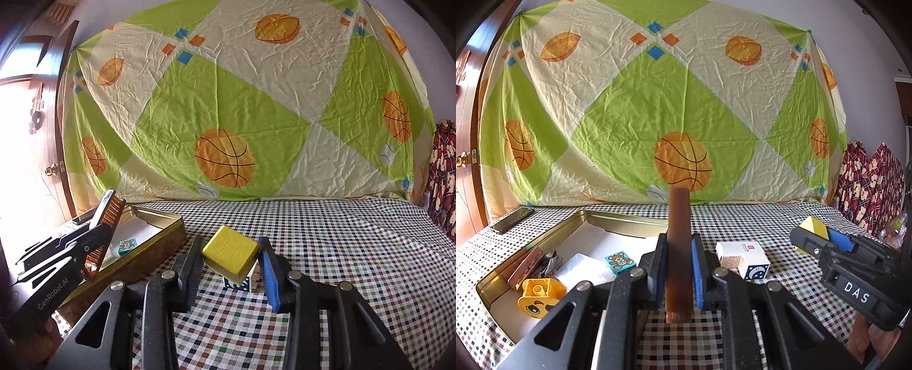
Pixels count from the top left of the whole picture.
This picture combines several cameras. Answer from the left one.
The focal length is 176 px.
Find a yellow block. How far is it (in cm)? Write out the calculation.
Location: (231, 250)
Edges: (210, 238), (252, 268)
Size in the image = √((252 - 210)² + (268 - 238)²) = 52 px
Real size ≈ 3.1 cm
Depth = focal length × real size / size in the image = 176 × 3.1 / 52 = 10.5 cm
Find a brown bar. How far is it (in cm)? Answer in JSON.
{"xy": [109, 213], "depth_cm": 14.7}
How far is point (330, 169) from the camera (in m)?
0.398
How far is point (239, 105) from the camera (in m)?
0.388
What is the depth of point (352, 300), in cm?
5.2
